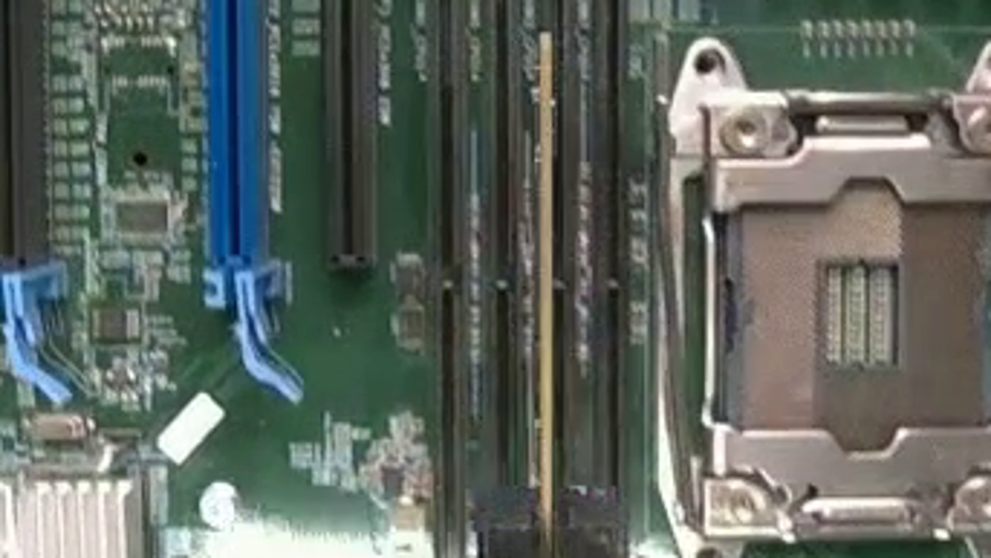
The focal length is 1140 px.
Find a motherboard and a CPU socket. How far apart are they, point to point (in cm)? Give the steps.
Motherboard: pixel (460, 15), depth ≈ 21.3 cm
CPU socket: pixel (865, 241), depth ≈ 21.4 cm
Gap in the image plane ≈ 8.7 cm
Depth gap = 21.4 − 21.3 = 0.1 cm
Total distance = √(gap in the image plane² + depth gap²) = √(8.7² + 0.1²) = 8.7 cm
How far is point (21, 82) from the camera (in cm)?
21.1
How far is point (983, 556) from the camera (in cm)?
22.0
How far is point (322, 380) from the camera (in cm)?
21.7
